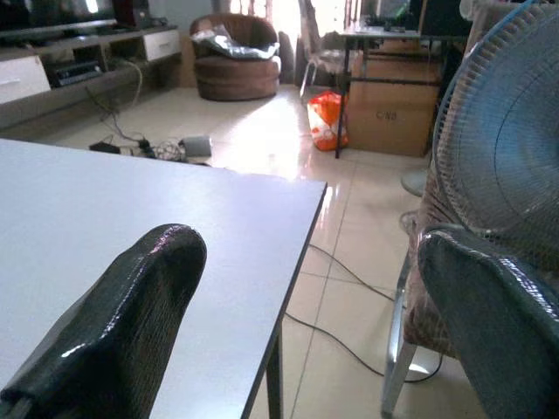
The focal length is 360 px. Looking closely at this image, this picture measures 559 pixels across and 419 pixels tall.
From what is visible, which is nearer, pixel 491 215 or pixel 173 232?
pixel 173 232

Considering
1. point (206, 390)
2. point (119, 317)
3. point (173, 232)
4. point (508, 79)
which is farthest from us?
point (508, 79)

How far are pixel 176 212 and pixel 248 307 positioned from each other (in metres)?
0.159

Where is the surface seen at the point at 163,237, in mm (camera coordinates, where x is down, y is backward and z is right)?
(7, -85, -28)

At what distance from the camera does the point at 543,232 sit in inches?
22.98

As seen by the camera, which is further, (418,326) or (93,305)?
(418,326)

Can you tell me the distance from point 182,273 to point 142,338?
0.85 inches

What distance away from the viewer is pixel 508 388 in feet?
0.224

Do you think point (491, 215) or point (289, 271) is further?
point (491, 215)

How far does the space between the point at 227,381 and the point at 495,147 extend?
0.562 meters

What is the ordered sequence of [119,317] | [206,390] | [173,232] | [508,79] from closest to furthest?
[119,317], [173,232], [206,390], [508,79]

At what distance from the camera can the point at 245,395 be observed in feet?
0.752

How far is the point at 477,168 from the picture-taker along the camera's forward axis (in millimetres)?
606

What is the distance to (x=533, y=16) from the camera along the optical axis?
20.57 inches

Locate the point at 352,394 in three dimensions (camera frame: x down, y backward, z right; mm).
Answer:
(464, -886, 175)

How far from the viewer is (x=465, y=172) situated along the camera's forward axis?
618mm

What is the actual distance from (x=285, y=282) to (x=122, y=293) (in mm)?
250

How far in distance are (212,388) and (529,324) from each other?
21.8cm

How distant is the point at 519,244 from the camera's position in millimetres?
615

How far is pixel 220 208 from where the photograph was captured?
40.0cm

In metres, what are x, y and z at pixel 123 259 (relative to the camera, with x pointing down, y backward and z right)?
(0.011, -0.076, -0.034)

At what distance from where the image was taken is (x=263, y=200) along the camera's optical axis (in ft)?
1.341

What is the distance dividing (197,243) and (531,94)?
635 mm
